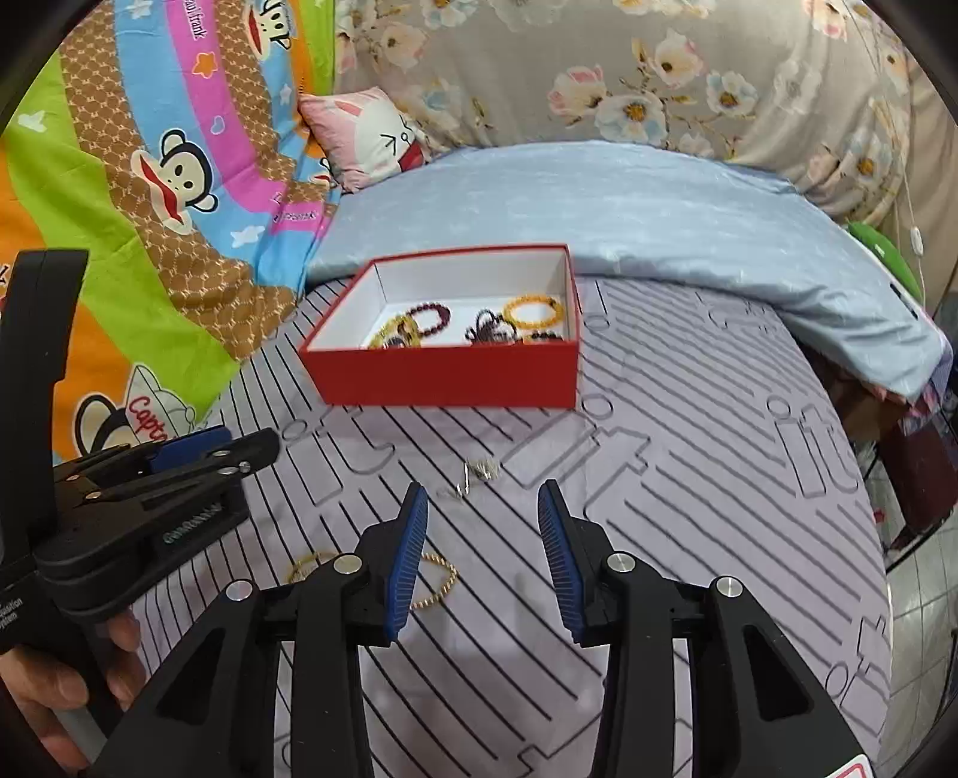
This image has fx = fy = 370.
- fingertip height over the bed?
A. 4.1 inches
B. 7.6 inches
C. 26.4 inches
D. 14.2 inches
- A. 4.1 inches
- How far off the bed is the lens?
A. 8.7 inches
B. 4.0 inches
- A. 8.7 inches
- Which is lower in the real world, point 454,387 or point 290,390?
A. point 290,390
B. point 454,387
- A. point 290,390
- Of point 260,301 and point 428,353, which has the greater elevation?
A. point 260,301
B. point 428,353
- B. point 428,353
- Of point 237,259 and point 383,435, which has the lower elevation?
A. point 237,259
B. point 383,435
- B. point 383,435
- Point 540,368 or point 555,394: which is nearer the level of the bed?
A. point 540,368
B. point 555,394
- B. point 555,394
